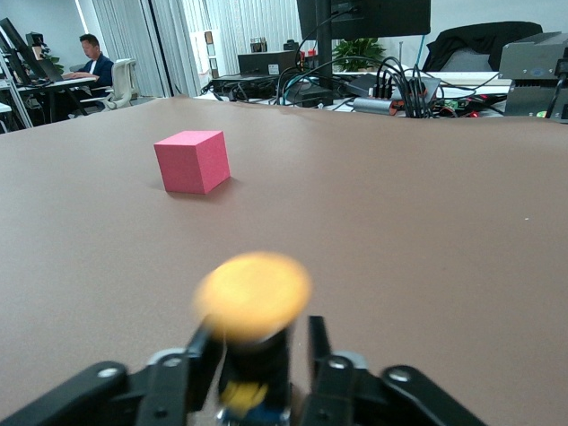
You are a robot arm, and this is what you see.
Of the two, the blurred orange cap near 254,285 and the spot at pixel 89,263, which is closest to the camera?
blurred orange cap near 254,285
